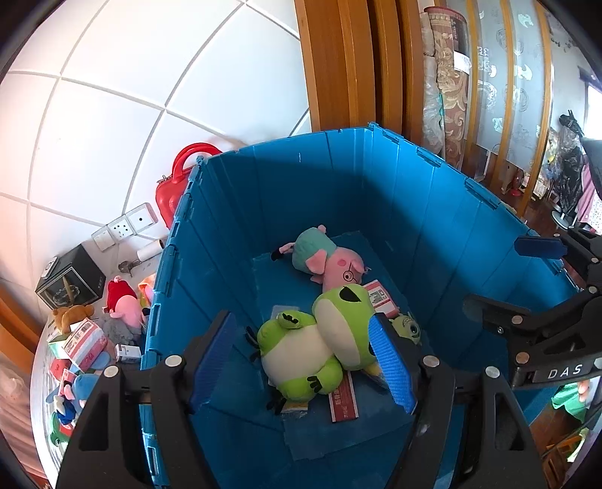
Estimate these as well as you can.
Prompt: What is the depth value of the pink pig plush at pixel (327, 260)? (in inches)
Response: 17.3 inches

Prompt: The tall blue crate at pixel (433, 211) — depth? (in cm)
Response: 29.7 centimetres

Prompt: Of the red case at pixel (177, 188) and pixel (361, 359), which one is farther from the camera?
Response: The red case at pixel (177, 188)

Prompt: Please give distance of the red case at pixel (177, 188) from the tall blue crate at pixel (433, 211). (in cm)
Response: 57.4 centimetres

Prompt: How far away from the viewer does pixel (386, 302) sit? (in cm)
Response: 39.6 centimetres

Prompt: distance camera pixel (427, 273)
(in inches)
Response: 13.4 inches

